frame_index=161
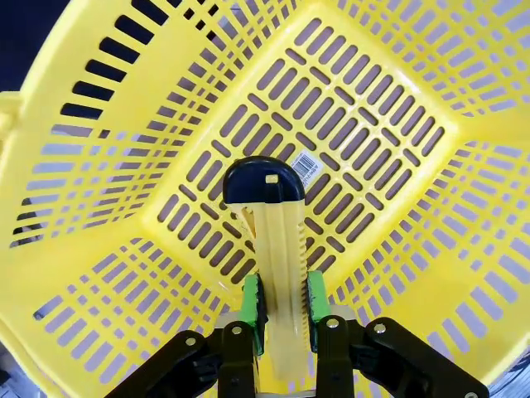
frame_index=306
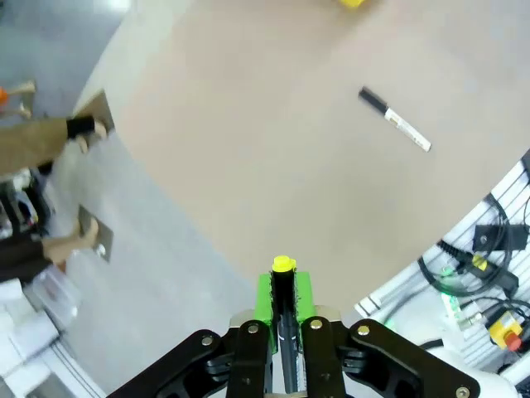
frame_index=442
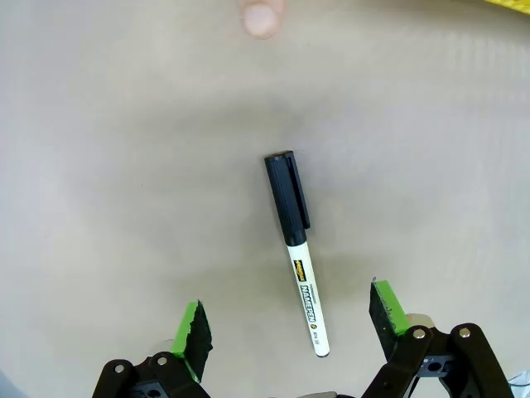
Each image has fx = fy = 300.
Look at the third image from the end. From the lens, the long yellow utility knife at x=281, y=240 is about one hundred thirty millimetres away.
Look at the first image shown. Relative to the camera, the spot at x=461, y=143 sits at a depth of two hundred thirty-eight millimetres.
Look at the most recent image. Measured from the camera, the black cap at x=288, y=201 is one hundred sixty-two millimetres away.
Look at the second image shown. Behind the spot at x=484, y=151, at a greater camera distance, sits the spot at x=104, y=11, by one thousand thirty-two millimetres.
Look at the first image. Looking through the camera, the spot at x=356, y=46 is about two hundred forty-one millimetres away.
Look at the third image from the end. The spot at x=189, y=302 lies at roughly two hundred sixty-one millimetres from the camera.
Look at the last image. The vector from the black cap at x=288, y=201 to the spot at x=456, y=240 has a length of one hundred twenty-six millimetres.
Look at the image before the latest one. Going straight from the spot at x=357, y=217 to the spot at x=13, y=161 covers one thousand six hundred forty-three millimetres.
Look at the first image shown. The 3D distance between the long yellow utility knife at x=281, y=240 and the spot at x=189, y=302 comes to one hundred sixty-nine millimetres.
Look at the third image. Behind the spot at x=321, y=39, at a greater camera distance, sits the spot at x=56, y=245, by thirty-three millimetres.
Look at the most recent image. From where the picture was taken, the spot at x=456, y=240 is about one hundred eighty-two millimetres away.
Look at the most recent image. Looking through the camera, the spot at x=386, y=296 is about one hundred eighteen millimetres away.
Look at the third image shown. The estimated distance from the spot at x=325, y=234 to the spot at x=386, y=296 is sixty-seven millimetres.
